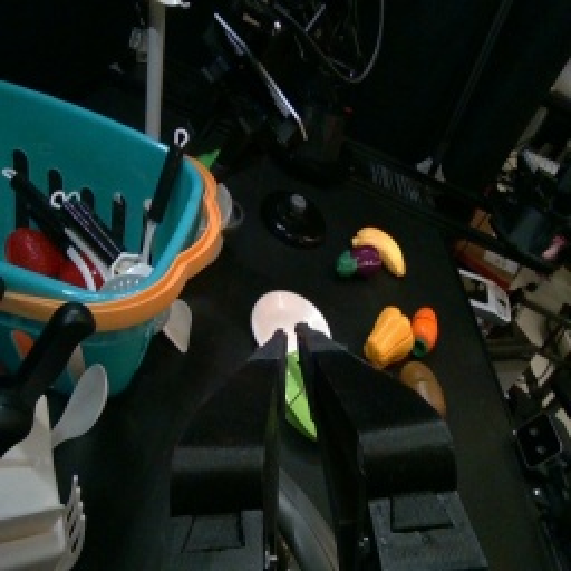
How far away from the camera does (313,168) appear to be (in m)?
0.69
